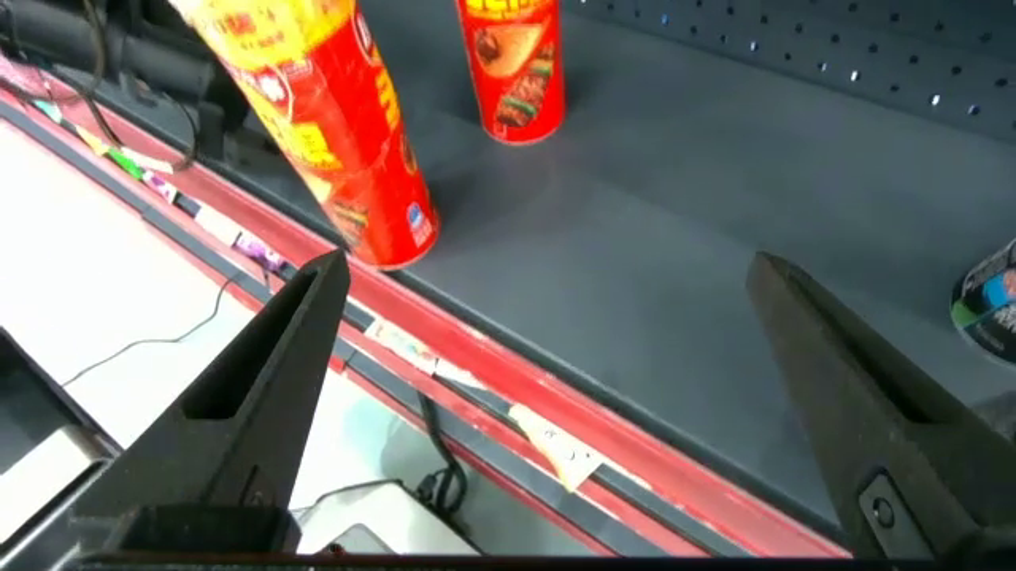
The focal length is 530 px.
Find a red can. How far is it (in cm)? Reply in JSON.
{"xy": [510, 26], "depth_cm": 30.0}
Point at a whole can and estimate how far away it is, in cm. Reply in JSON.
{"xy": [294, 46], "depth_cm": 20.7}
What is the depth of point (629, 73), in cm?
40.8
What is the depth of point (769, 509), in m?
0.26
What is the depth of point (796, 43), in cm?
36.9
